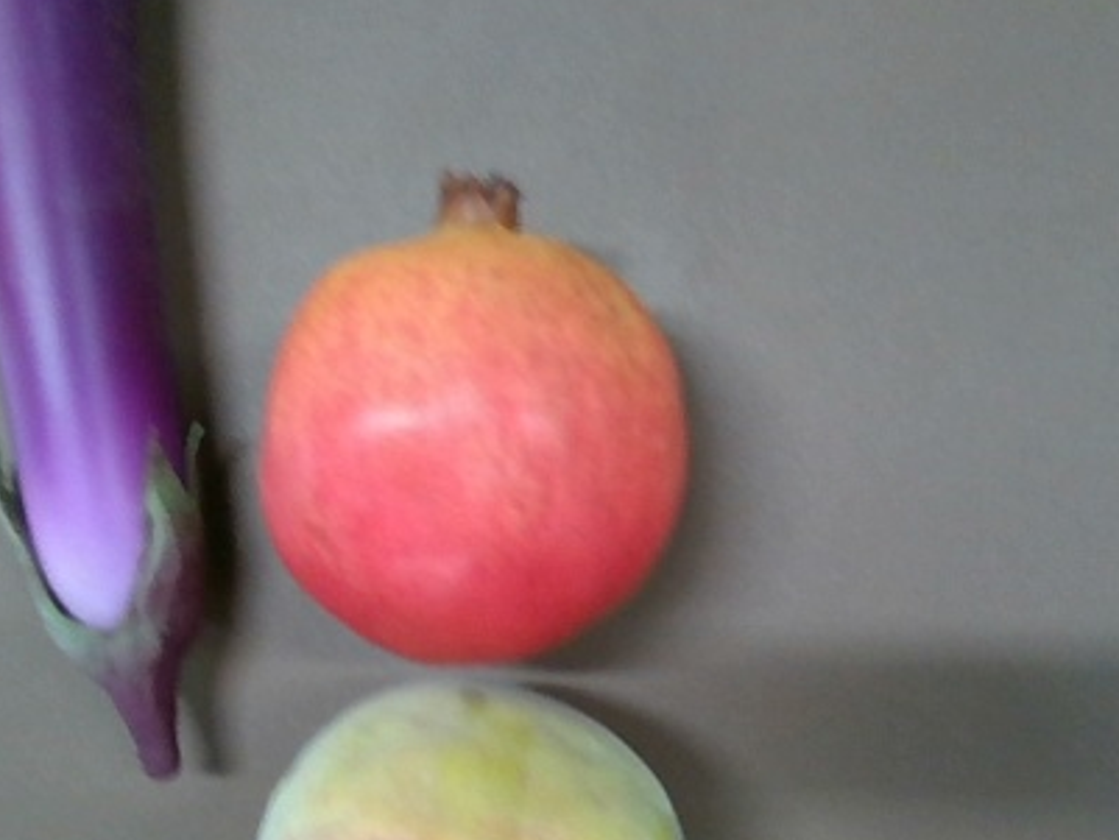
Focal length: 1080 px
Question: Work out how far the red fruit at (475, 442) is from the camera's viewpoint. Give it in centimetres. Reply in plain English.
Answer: 17.0 cm or so.

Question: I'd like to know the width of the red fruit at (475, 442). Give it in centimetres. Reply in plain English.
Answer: Probably around 7.5 cm.

